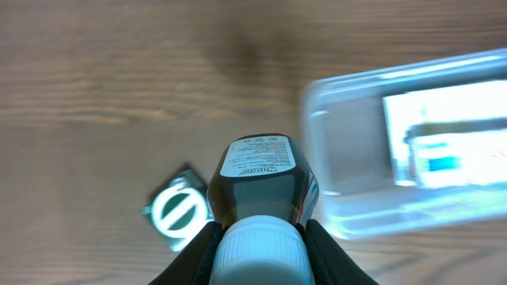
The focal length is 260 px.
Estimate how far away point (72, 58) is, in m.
0.311
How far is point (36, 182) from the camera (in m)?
0.308
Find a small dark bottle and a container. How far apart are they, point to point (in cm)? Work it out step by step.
Small dark bottle: pixel (263, 189), depth ≈ 9.1 cm
Container: pixel (405, 123), depth ≈ 27.7 cm
Difference in the image plane ≈ 16.5 cm
Depth difference = 27.7 − 9.1 = 18.6 cm
Straight-line distance = √(difference in the image plane² + depth difference²) = √(16.5² + 18.6²) = 24.9 cm
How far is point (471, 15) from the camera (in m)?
0.313
